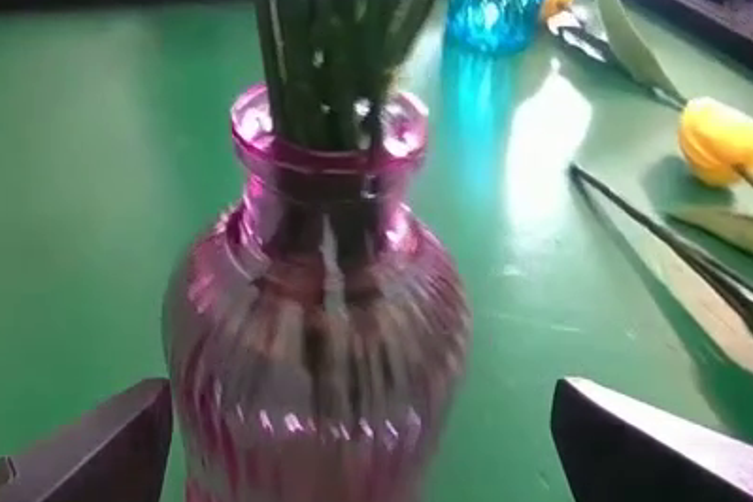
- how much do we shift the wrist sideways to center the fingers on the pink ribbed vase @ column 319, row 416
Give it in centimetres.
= 1.1 left
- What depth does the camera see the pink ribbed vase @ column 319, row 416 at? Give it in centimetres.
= 10.8
